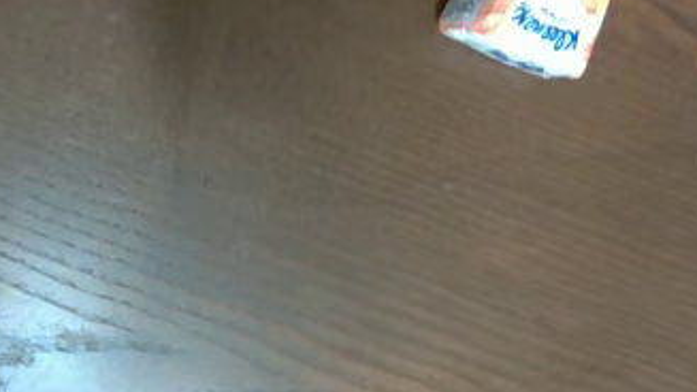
Input: Q: distance between the spot at pixel (461,194) and the spot at pixel (357,9)? Give it in mm. Reply in plain English.
Output: A string stretched from the spot at pixel (461,194) to the spot at pixel (357,9) would measure 89 mm.
Input: Say whether the spot at pixel (674,96) is located less than 500 mm from the camera that shot this.
Output: Yep
Input: In this picture, how far from the camera is the spot at pixel (357,9)? Give it in mm. Reply in plain English.
Output: The spot at pixel (357,9) has a depth from the camera of 280 mm.
